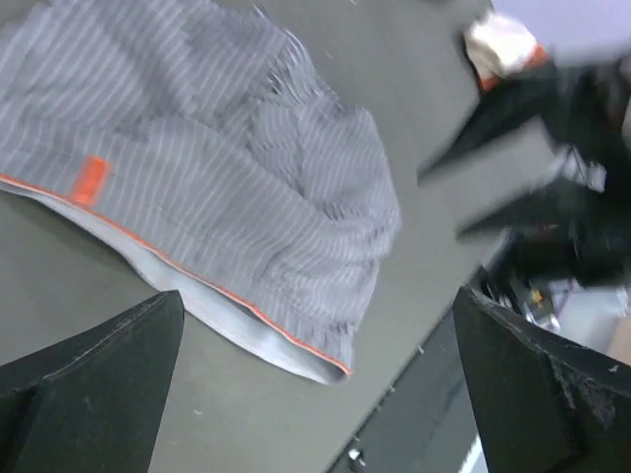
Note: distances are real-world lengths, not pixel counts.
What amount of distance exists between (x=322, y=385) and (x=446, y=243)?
21.9cm

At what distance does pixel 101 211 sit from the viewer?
26.4 cm

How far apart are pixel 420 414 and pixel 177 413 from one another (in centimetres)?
22.8

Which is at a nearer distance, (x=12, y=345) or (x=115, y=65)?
(x=12, y=345)

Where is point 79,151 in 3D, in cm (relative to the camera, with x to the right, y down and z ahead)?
(-13.4, -4.8, 26.7)

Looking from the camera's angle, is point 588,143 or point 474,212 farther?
point 474,212

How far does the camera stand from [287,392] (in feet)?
1.087

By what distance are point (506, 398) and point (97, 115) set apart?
26.6cm

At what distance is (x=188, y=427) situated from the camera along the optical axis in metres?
0.280

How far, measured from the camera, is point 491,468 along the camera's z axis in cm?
11.7

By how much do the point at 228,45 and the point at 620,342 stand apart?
71.9cm

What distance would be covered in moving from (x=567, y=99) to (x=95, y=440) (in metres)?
0.226

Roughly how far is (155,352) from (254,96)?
0.890 feet

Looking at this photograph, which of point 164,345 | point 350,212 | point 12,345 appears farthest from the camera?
point 350,212

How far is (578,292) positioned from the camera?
69.1 cm

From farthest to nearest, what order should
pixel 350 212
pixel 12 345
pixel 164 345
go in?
1. pixel 350 212
2. pixel 12 345
3. pixel 164 345

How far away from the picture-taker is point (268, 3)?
0.386 meters

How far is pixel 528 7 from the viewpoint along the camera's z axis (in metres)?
0.715

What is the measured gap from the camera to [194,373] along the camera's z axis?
289 mm

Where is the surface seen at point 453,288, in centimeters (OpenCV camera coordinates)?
(14.3, 5.4, 48.9)

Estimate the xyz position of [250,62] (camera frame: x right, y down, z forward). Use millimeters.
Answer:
(-50, -133, 361)

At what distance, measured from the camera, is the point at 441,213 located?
49.8cm

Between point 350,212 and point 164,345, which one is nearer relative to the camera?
point 164,345
